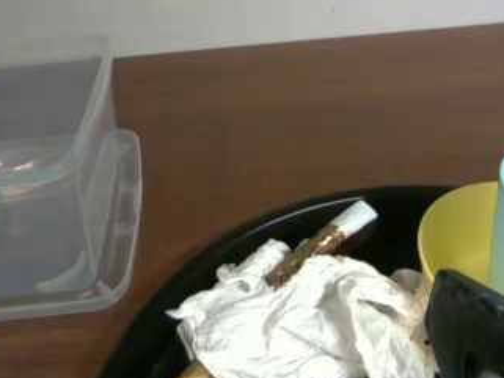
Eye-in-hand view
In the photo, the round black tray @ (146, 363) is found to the left of the gripper.
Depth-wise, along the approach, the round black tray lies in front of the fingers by 4.1 inches.
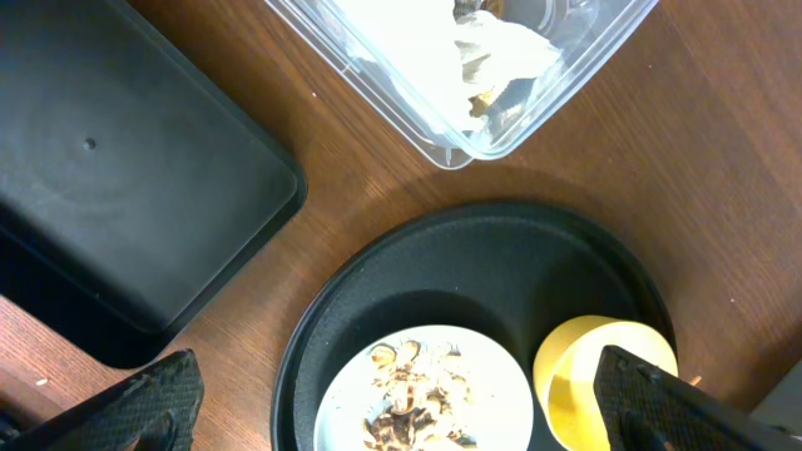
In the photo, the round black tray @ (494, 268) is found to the right of the gripper.
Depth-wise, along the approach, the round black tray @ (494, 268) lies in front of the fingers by 8.8 inches.
